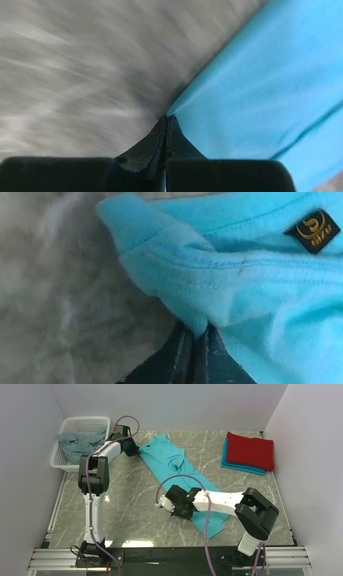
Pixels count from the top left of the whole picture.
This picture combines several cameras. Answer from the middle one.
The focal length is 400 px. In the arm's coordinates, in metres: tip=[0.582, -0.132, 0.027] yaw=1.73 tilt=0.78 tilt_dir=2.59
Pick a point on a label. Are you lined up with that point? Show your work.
Label: at (314, 229)
Spot straight below the gripper: (189, 320)
Error right in the picture: about 0.055 m
Error up in the picture: about 0.032 m
Picture right, in the arm's axes = (cos(yaw), sin(yaw)) = (cos(1.73), sin(1.73)) = (-0.159, 0.987)
Picture up, in the arm's axes = (-sin(yaw), cos(yaw)) = (-0.987, -0.159)
Move = error right * picture right + error up * picture up = 0.055 * (-0.159, 0.987) + 0.032 * (-0.987, -0.159) = (-0.040, 0.049) m
New position = tip + move = (0.582, -0.132) + (-0.040, 0.049) = (0.542, -0.083) m
Length of the move = sqrt((-0.040)^2 + 0.049^2) = 0.063 m
Lined up (within 0.02 m)? 0.063 >= 0.02, so no
